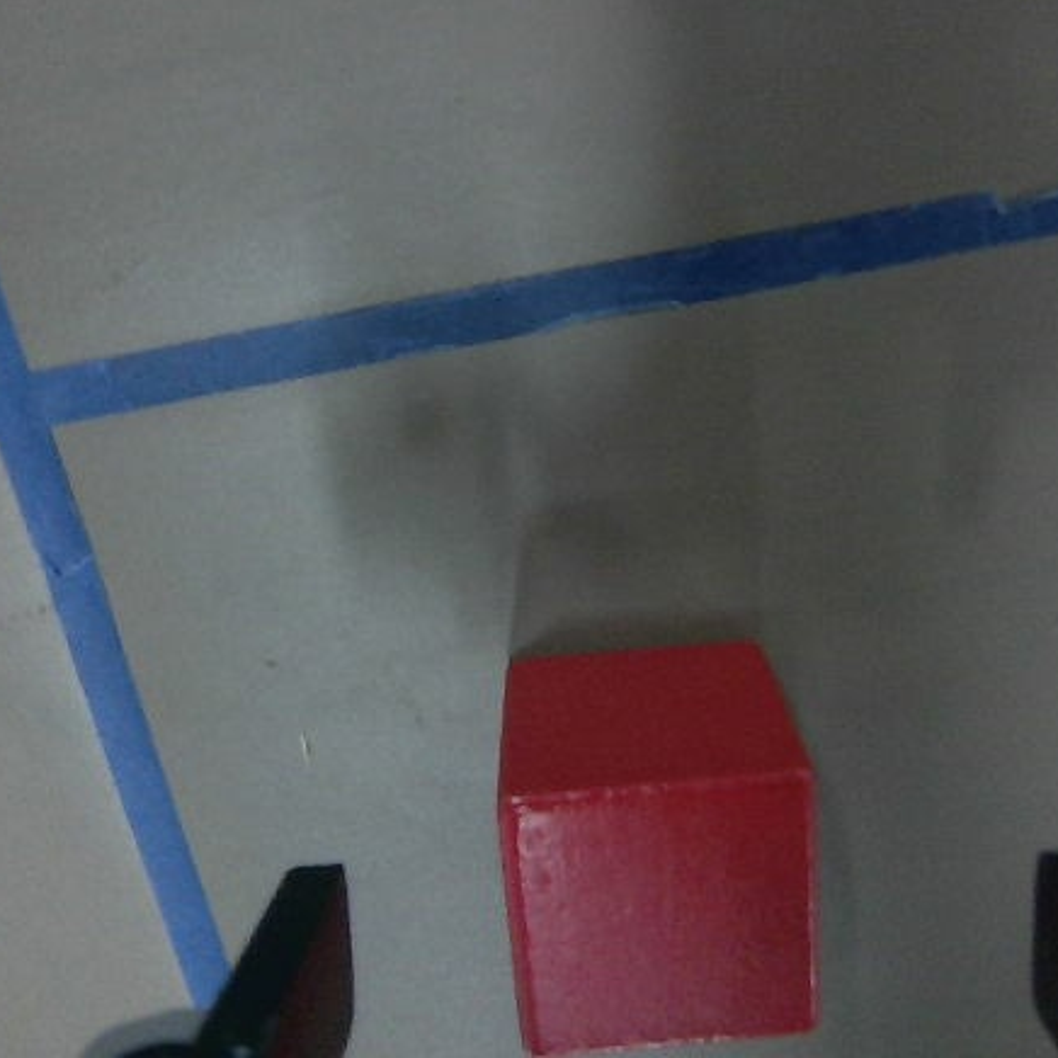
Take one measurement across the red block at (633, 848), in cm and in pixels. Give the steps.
True size ≈ 4.8 cm
Edge pixels: (503, 859), (815, 833)
Size in pixels = sqrt((815 - 503)^2 + (859 - 833)^2) = 313 px
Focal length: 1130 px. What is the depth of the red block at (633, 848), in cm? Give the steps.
Distance = focal length * true size / size in pixels = 1130 * 4.8 / 313 = 17.3 cm
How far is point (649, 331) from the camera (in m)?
0.197
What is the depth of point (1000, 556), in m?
0.212
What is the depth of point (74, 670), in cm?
21.2
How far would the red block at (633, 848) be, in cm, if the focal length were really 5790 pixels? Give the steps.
Distance = focal length * true size / size in pixels = 5790 * 4.8 / 313 = 88.8 cm
